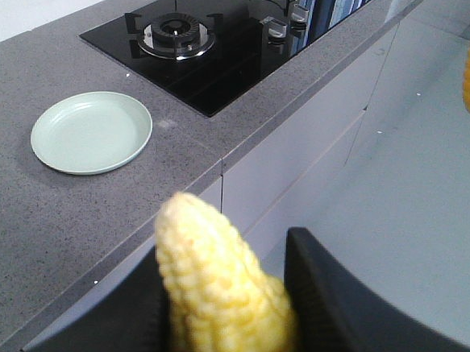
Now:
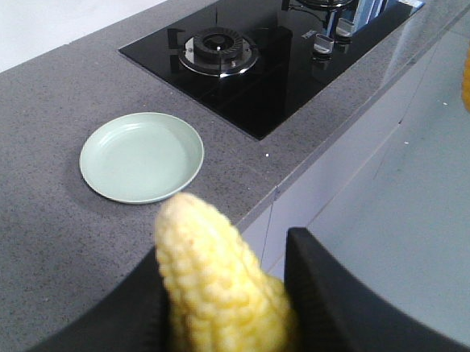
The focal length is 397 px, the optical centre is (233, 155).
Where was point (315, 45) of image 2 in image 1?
[270, 30]
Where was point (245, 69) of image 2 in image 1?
[201, 52]
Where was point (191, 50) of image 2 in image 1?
[150, 35]
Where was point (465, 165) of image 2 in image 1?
[437, 153]
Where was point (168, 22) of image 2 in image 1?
[130, 10]
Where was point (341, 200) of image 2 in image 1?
[307, 184]
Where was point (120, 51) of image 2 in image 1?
[81, 36]
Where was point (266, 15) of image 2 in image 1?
[227, 3]
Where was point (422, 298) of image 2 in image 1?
[390, 279]
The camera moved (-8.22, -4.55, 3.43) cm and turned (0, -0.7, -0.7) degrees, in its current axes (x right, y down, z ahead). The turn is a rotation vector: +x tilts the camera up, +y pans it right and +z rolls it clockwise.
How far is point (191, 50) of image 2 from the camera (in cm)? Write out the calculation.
Same point in image 1: (150, 35)
Lens distortion: small
With the camera's turn undone = (150, 35) rotated by (0, 0.7, 0.7) degrees = (157, 34)
Shift in x = 157 - 191 = -34 px
Pixels from centre = 157 - 233 = -76 px
Depth = (focal length * move right - pixels from centre * move ahead) / shift = (397 * (-8.22) - (-76) * 3.43) / (-34) = (-3263.34 - (-260.68)) / (-34) = -3002.66 / (-34) = 88.3 cm
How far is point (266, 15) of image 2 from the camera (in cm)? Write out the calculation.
Same point in image 1: (227, 3)
Lens distortion: small
With the camera's turn undone = (227, 3) rotated by (0, 0.7, 0.7) degrees = (234, 3)
Shift in x = 234 - 266 = -32 px
Pixels from centre = 234 - 233 = 1 px
Depth = (focal length * move right - pixels from centre * move ahead) / shift = (397 * (-8.22) - 1 * 3.43) / (-32) = (-3263.34 - 3.43) / (-32) = -3266.77 / (-32) = 102.1 cm
